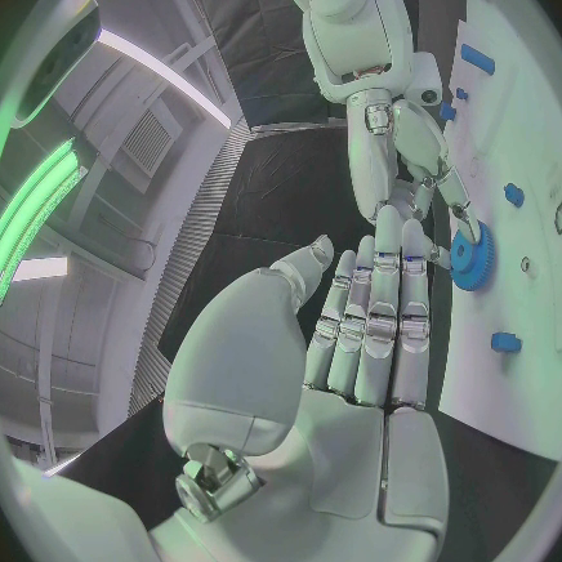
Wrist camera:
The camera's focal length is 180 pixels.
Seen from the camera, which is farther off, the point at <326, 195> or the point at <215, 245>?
point at <215, 245>
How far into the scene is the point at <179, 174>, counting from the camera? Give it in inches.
62.4
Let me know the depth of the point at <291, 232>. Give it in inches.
33.6
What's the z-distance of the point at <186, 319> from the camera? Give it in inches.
38.7
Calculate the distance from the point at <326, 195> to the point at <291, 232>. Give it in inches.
9.4
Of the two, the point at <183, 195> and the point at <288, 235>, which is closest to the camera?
point at <288, 235>
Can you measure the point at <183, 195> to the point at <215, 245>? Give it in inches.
31.7
